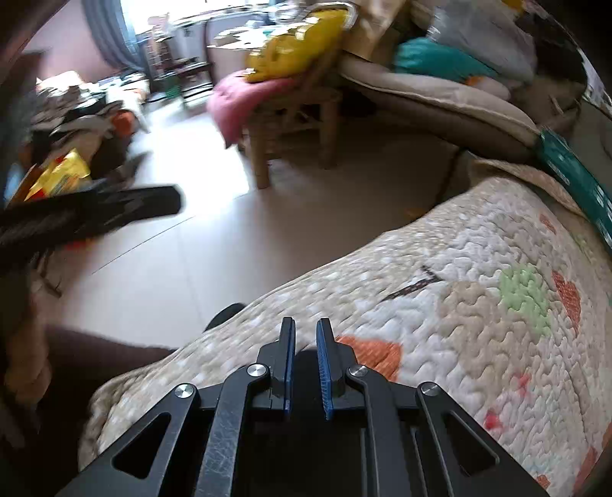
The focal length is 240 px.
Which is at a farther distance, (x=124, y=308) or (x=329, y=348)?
(x=124, y=308)

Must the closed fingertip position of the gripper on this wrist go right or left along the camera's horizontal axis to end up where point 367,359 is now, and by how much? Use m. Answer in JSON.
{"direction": "right", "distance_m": 0.047}

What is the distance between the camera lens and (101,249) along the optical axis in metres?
0.65

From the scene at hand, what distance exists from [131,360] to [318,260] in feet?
1.59

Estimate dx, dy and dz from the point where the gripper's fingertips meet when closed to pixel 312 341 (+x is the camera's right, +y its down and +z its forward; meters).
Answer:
(0.007, 0.024, 0.047)

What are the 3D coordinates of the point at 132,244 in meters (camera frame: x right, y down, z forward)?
(-0.592, -0.069, 0.660)

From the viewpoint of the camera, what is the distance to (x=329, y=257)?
0.61 meters

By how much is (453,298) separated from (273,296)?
17.6 cm

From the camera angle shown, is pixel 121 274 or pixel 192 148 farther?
pixel 192 148

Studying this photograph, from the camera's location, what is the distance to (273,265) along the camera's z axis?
1.986 ft

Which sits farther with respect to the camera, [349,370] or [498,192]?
[498,192]

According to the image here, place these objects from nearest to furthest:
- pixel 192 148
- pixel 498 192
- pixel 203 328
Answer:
pixel 498 192, pixel 203 328, pixel 192 148

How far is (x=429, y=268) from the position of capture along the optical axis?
0.665ft

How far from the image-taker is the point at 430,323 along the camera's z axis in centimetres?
16.9

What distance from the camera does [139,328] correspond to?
20.24 inches

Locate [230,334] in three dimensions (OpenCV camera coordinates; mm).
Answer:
(-71, 70, 217)

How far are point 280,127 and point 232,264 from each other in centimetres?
42.6

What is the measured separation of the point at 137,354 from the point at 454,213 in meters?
0.46

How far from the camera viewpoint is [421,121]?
0.39m

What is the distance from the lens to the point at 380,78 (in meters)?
0.40

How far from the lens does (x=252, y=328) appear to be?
211mm

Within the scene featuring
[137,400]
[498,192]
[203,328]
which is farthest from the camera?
[203,328]

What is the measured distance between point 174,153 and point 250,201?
0.62 m

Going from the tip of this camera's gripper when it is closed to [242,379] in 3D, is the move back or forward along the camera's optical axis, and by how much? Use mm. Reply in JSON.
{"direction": "back", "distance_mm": 59}

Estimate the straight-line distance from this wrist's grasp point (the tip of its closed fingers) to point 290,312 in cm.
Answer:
7.9

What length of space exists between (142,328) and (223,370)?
0.51 m

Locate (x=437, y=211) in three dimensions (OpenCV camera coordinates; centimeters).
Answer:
(18.6, -7.2, 28.0)
